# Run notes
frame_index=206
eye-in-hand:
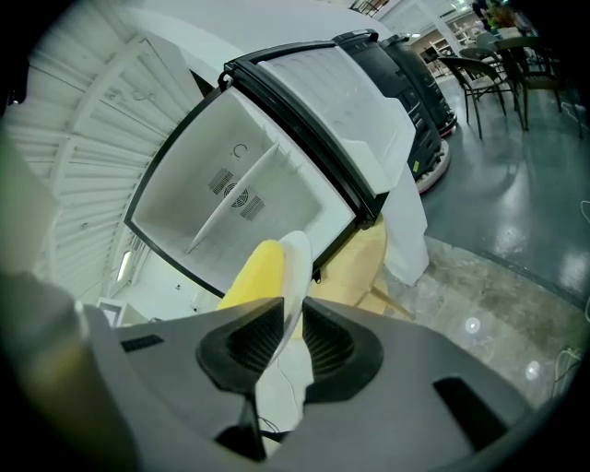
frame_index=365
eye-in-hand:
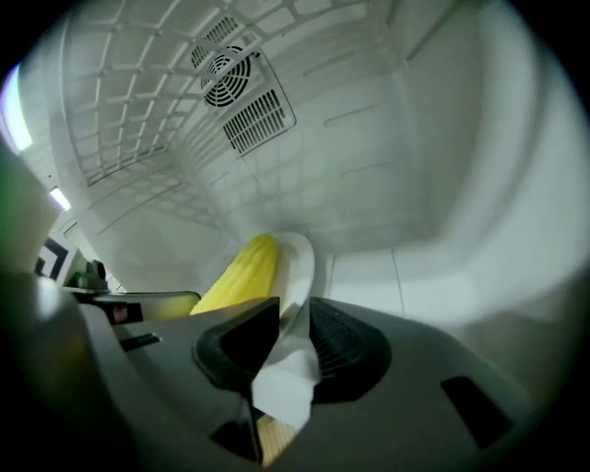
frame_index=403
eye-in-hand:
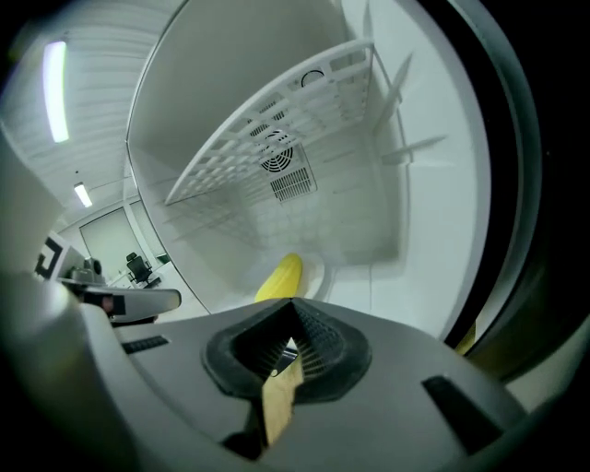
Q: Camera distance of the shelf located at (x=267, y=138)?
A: In this image, the depth of the shelf located at (x=267, y=138) is roughly 16.4 centimetres.
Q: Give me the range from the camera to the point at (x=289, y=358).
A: Along the camera's viewing axis, the point at (x=289, y=358) is 16.4 centimetres out.
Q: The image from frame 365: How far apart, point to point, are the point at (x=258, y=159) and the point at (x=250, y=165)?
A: Between the point at (x=258, y=159) and the point at (x=250, y=165), the distance is 1.6 centimetres.
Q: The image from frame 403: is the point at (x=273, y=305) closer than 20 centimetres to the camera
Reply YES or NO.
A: YES
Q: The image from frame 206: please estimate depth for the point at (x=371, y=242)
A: The distance between the lens and the point at (x=371, y=242) is 31.4 centimetres.
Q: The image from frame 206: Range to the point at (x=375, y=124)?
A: The point at (x=375, y=124) is at a depth of 27.5 centimetres.
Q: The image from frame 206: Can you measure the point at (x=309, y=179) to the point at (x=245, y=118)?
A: The distance separating the point at (x=309, y=179) and the point at (x=245, y=118) is roughly 22.5 centimetres.
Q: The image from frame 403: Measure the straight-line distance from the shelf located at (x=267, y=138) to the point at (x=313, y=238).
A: The actual distance between the shelf located at (x=267, y=138) and the point at (x=313, y=238) is close to 21.8 centimetres.
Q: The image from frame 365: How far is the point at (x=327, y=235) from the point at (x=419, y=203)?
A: From the point at (x=327, y=235) to the point at (x=419, y=203) it is 11.8 centimetres.
